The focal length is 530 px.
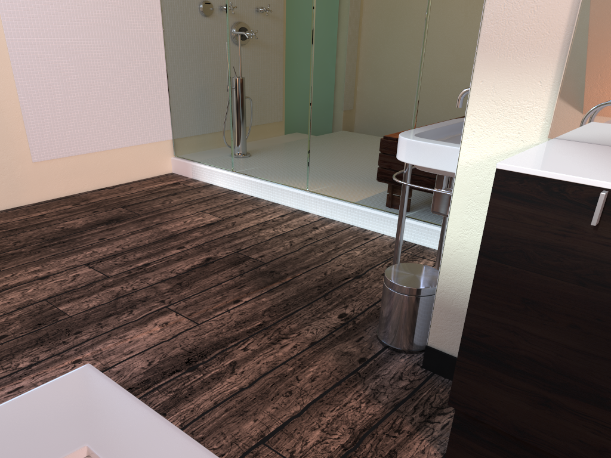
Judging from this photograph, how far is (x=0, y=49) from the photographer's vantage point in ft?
9.85

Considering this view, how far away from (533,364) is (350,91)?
2.08 meters

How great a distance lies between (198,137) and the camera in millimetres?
3860

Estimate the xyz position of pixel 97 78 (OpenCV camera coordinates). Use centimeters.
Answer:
(-137, -113, 348)

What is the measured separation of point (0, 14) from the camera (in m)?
2.96

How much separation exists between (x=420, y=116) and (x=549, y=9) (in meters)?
1.43

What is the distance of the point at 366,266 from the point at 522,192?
1.59 m

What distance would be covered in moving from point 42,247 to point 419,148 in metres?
2.04

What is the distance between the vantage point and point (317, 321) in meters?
2.14

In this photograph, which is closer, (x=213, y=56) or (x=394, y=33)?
(x=394, y=33)

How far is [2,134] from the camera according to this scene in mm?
3132

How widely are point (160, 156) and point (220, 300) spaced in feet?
6.97

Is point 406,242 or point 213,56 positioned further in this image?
point 213,56

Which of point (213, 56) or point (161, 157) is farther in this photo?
point (161, 157)

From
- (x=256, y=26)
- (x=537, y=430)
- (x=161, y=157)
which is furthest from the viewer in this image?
(x=161, y=157)

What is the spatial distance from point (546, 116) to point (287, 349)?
3.80 ft

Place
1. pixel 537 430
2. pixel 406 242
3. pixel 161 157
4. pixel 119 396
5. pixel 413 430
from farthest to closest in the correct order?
1. pixel 161 157
2. pixel 406 242
3. pixel 413 430
4. pixel 537 430
5. pixel 119 396

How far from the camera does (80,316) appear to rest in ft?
6.99

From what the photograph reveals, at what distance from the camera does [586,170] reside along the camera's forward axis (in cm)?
103

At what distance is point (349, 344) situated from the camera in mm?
1997

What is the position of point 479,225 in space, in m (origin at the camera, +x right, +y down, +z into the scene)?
(0.51, -0.07, 1.55)

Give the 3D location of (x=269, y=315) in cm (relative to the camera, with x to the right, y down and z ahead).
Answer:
(-15, 27, 217)

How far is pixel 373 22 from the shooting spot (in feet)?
8.87
